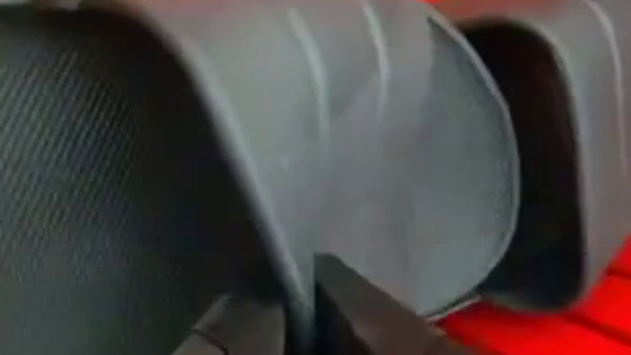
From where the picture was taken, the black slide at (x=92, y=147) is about 123 millimeters away.
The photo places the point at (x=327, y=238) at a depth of 111 millimeters.
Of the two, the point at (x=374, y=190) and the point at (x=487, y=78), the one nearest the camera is the point at (x=374, y=190).
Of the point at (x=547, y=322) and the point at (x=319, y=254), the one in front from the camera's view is the point at (x=319, y=254).
